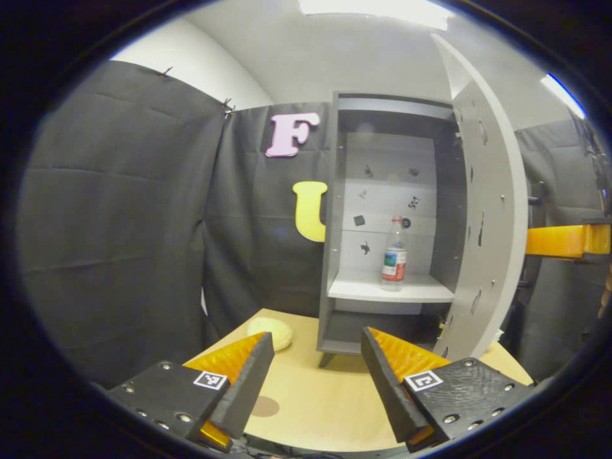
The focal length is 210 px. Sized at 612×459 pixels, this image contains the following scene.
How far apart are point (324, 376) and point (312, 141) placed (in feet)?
3.90

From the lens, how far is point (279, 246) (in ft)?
3.22

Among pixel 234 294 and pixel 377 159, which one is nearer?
pixel 377 159

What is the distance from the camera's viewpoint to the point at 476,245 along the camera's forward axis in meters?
0.33

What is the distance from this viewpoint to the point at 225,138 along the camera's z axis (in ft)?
3.45

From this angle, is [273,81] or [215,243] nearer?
[215,243]

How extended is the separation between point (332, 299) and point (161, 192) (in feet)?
2.93

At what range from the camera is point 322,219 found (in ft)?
3.06

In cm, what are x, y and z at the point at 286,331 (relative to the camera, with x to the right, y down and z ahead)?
(-7.8, 42.8, 66.9)

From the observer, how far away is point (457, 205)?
1.537ft

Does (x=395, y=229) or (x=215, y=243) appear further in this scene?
(x=215, y=243)

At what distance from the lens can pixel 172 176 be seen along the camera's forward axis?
0.81 m

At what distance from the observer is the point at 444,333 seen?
378mm

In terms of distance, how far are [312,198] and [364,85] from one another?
1975mm

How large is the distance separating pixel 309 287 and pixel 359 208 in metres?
0.49

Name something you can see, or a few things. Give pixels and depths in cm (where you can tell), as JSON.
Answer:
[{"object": "small brown round coaster", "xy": [264, 406]}, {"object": "clear bottle", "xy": [394, 258]}, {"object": "grey cabinet", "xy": [331, 255], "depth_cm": 53.2}, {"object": "table", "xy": [319, 408]}]

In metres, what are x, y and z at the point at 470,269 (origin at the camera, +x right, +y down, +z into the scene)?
(0.372, 0.103, 0.341)

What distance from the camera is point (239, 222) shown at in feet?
3.33
